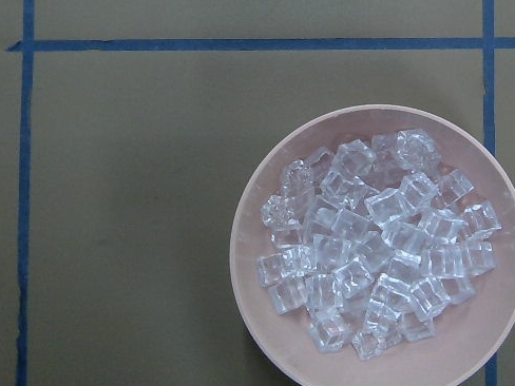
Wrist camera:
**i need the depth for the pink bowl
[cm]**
35.0

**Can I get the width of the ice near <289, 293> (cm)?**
2.7

